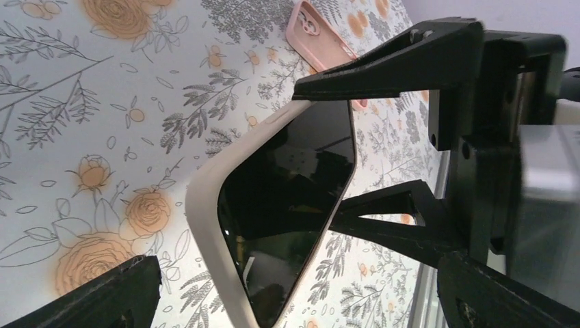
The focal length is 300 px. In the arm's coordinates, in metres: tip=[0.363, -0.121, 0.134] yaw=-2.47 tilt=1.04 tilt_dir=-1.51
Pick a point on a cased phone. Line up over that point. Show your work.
Cased phone: pixel (294, 191)
Going straight down, the gripper lands at: (253, 270)
Offset right in the image ~ 0.028 m
Offset up in the image ~ 0.037 m
Image right, in the arm's axes = (cos(yaw), sin(yaw)) = (cos(-2.47), sin(-2.47)) = (-0.783, -0.622)
Image up, in the arm's axes = (-sin(yaw), cos(yaw)) = (0.622, -0.783)
Move = offset right * image right + offset up * image up = 0.028 * (-0.783, -0.622) + 0.037 * (0.622, -0.783) = (0.001, -0.046) m
Target = tip + move = (0.363, -0.121) + (0.001, -0.046) = (0.364, -0.167) m
Length of the move = sqrt(0.001**2 + (-0.046)**2) = 0.046 m
Lined up already (within 0.02 m)? 0.046 >= 0.02, so no
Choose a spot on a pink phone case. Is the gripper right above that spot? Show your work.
Pink phone case: pixel (320, 37)
Going straight down, the gripper lands at: (253, 270)
Offset right in the image ~ 0.165 m
Offset up in the image ~ 0.281 m
Image right, in the arm's axes = (cos(yaw), sin(yaw)) = (cos(-2.47), sin(-2.47)) = (-0.783, -0.622)
Image up, in the arm's axes = (-sin(yaw), cos(yaw)) = (0.622, -0.783)
Move = offset right * image right + offset up * image up = 0.165 * (-0.783, -0.622) + 0.281 * (0.622, -0.783) = (0.046, -0.323) m
Target = tip + move = (0.363, -0.121) + (0.046, -0.323) = (0.409, -0.444) m
Length of the move = sqrt(0.046**2 + (-0.323)**2) = 0.326 m
Lined up (within 0.02 m)? 0.326 >= 0.02, so no
